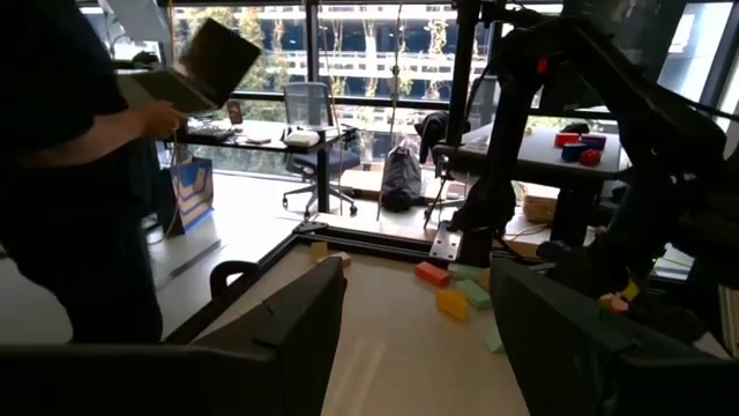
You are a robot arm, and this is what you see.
Q: How far does the camera sit from the point at (390, 148) (meters)? Round it. Digits only.
A: 3.5
Q: What's the distance to the point at (170, 267) from the camera position (meters)? Round it. Digits only.
A: 2.4
Q: Measure how far the point at (170, 267) and the point at (495, 342) are from each other. Report lengths in meters. Round it. Digits only.
A: 2.4
Q: distance camera the point at (201, 279)
Report lengths in meters. Round it. Digits only.
A: 2.3
Q: Please estimate how far the point at (276, 202) lies from the point at (201, 279). Report lengths in meters. Round it. Digits only.
A: 1.3
Q: how far the point at (390, 148) from the point at (434, 126)
Report lengths in meters. Round it. Digits only.
A: 0.7
